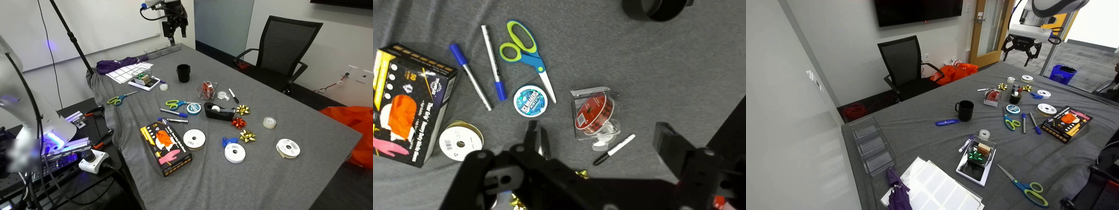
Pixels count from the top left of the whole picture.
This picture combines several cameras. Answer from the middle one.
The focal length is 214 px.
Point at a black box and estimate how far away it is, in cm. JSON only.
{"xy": [422, 81], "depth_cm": 42.3}
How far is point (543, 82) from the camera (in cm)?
49.3
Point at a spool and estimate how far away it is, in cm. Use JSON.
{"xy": [592, 112], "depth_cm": 45.1}
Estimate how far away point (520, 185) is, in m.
0.116
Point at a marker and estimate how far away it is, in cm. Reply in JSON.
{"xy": [620, 145], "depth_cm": 57.6}
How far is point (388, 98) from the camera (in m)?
0.430
